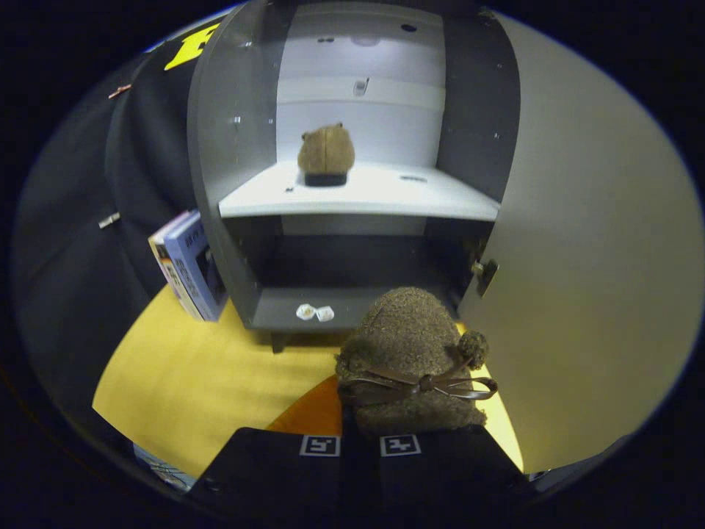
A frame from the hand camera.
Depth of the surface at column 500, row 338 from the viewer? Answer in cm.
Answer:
25.2
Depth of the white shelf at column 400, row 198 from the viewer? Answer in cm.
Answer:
26.4
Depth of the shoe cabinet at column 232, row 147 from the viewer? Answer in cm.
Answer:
23.7
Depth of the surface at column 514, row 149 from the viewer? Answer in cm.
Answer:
21.2
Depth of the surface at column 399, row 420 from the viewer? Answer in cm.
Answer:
8.3
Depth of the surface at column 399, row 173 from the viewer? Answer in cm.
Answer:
38.7
